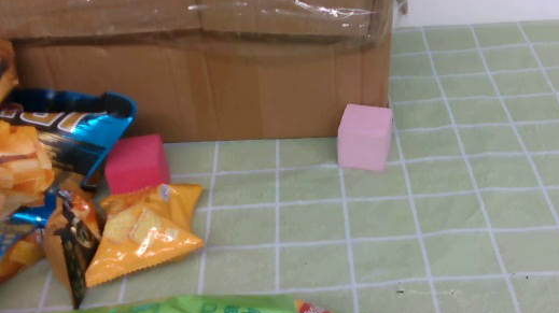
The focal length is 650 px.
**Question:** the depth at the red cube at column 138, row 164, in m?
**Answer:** The camera is 0.466 meters from the red cube at column 138, row 164.

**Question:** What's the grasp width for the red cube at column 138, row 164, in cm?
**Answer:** Probably around 4.4 centimeters.

